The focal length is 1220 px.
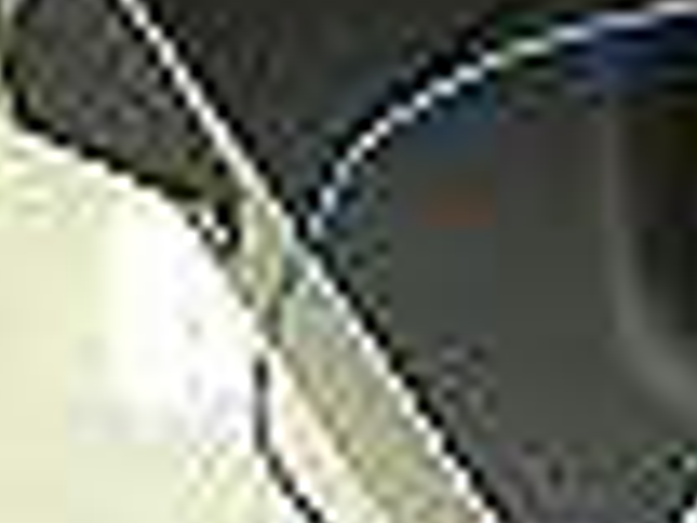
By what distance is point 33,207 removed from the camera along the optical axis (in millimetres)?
712

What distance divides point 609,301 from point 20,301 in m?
0.41

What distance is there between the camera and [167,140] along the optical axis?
0.47 metres

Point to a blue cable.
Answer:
(422, 100)

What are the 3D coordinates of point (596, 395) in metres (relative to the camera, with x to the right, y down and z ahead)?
(0.087, 0.047, 0.418)

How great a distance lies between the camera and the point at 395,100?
397 millimetres

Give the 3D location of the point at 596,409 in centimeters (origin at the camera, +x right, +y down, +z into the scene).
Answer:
(8.7, 5.2, 41.8)

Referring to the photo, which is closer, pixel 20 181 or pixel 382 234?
pixel 382 234

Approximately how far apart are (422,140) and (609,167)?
0.07 m

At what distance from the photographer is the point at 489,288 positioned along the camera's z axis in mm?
406

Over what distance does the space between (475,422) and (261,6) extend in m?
0.15

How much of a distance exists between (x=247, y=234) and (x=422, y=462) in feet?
0.35

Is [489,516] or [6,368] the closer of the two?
[489,516]

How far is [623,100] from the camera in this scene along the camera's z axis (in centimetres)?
40.2

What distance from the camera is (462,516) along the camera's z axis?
43.3 centimetres

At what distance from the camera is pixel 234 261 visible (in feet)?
1.65

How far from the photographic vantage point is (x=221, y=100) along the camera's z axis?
0.39 metres
